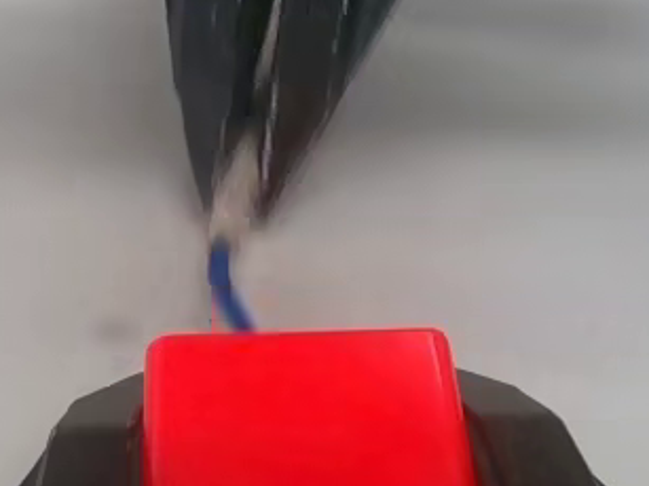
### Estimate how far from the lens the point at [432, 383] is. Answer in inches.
3.1 inches

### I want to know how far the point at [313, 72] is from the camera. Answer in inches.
4.2 inches

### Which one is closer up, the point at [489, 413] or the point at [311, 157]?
The point at [489, 413]

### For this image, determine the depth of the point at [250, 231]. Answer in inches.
4.7 inches

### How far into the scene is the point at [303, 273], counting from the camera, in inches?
4.6 inches

